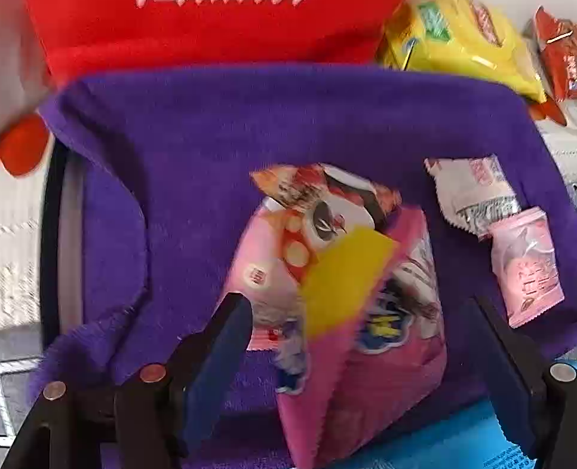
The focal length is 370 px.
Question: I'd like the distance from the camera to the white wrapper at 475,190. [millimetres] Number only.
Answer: 215

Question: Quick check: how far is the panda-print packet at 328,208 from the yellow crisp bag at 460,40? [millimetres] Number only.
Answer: 208

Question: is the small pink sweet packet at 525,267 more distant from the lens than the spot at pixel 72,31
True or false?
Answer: true

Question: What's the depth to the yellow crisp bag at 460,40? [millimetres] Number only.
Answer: 244

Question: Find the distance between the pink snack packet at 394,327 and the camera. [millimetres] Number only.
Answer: 114

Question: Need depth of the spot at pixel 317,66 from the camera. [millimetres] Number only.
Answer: 212

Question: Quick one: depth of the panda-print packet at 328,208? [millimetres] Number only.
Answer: 156

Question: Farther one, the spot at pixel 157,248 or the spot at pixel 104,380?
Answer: spot at pixel 157,248

